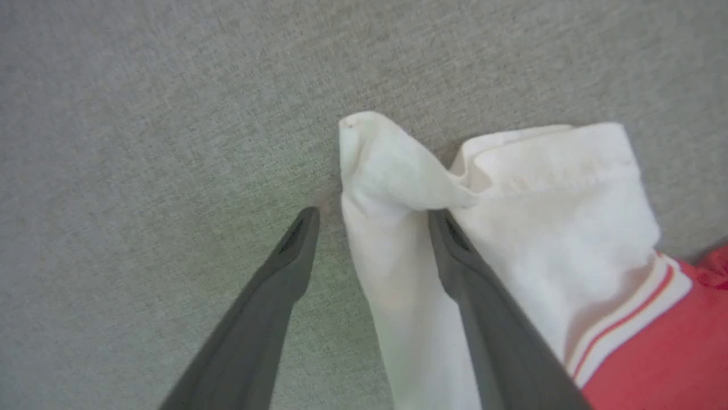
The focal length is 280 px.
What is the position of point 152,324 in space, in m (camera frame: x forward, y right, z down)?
(0.124, -0.096, 0.060)

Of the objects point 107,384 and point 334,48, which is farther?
point 107,384

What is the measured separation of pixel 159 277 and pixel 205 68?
0.289ft

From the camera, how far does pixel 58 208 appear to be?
115 millimetres

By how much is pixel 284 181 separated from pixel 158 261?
0.221 ft

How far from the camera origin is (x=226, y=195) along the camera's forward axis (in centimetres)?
10.4

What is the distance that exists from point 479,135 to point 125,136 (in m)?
0.130

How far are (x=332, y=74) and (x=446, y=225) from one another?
0.063 metres

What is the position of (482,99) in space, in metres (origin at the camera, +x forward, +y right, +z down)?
(0.087, 0.039, -0.030)

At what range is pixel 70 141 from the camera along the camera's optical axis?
0.351ft

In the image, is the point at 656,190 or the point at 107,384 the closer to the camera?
the point at 656,190

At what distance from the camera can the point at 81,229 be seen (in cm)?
11.6

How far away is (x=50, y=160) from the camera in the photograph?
0.110m

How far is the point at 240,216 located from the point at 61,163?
0.268 feet

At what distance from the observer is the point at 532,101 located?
0.086m

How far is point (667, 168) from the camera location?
86mm

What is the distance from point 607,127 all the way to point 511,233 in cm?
4.5

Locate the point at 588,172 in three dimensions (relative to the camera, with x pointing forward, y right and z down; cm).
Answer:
(9.1, 7.7, -0.8)

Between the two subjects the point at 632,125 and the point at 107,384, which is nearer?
the point at 632,125

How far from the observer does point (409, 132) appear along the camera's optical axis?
0.095 m

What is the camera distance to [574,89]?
84 mm
